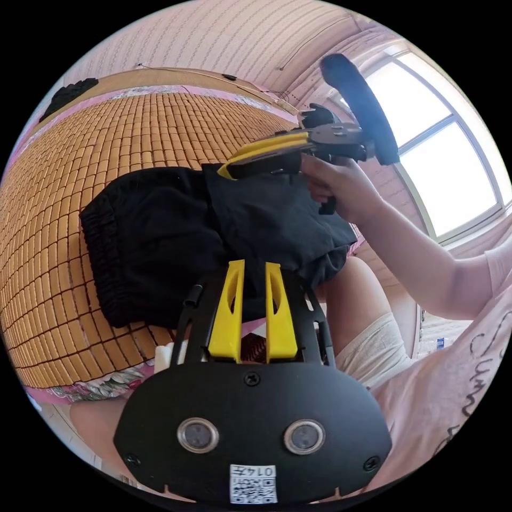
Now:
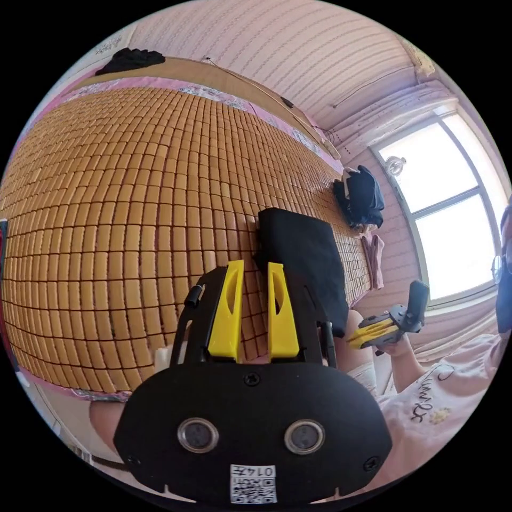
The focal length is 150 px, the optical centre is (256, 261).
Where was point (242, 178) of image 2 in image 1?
[167, 142]
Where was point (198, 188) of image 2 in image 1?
[118, 164]
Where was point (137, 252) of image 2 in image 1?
[66, 237]
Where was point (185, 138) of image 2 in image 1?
[109, 133]
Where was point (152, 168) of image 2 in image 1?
[80, 167]
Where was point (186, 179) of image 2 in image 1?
[107, 162]
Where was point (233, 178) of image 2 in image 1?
[156, 145]
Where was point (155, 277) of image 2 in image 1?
[78, 254]
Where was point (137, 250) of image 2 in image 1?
[65, 236]
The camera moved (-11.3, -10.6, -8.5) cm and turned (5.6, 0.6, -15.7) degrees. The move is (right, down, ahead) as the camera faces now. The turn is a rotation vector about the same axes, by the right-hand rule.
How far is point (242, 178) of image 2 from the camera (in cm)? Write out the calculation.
Match in image 1: (167, 142)
Lens distortion: too large to triangulate
Depth by eye: about 40.6 cm
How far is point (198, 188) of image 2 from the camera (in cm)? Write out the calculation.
Match in image 1: (118, 164)
Lens distortion: too large to triangulate
Depth by eye: about 31.3 cm
